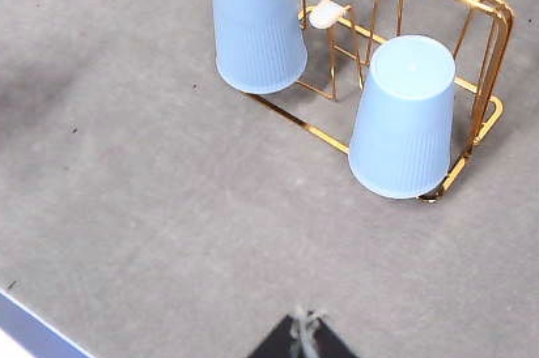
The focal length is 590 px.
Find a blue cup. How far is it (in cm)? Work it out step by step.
Pixel: (260, 47)
Edge pixels: (213, 17), (296, 11)
Size in pixels = √((296 − 213)² + (17 − 11)²) = 83 px
Real size ≈ 6.6 cm
Distance = focal length × real size / size in pixels = 590 × 6.6 / 83 = 46.9 cm
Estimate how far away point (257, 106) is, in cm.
56.0
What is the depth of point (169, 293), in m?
0.487
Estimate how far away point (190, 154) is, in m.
0.542
